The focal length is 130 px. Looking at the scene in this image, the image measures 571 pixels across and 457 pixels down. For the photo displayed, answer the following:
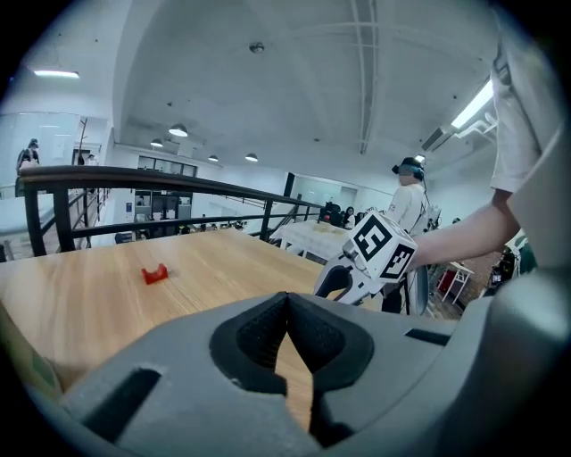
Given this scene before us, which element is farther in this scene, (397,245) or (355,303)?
(355,303)

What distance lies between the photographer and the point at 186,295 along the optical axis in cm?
25.1

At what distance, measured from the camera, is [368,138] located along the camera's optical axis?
3348 mm

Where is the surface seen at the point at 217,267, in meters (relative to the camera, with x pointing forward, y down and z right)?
(0.397, 0.131, -0.220)

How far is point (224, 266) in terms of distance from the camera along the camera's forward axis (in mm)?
411

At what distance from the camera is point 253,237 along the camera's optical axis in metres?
0.741

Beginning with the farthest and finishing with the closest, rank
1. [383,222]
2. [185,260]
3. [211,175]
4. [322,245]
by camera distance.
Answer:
[211,175] → [322,245] → [185,260] → [383,222]

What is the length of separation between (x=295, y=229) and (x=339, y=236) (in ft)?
1.560

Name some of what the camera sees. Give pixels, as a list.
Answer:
- red arch block (156, 274)

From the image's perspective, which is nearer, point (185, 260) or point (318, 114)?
point (185, 260)

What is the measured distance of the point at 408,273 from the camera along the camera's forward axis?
17.7cm

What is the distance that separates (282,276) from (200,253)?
31.1 centimetres

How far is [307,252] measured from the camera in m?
1.134

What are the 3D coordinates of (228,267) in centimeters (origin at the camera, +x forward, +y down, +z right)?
(41.4, 13.4, -18.7)

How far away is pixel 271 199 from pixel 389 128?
388.1 cm

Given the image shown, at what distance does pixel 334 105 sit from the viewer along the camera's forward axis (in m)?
2.496

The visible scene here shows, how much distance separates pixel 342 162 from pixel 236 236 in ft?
17.291

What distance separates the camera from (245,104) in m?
2.780
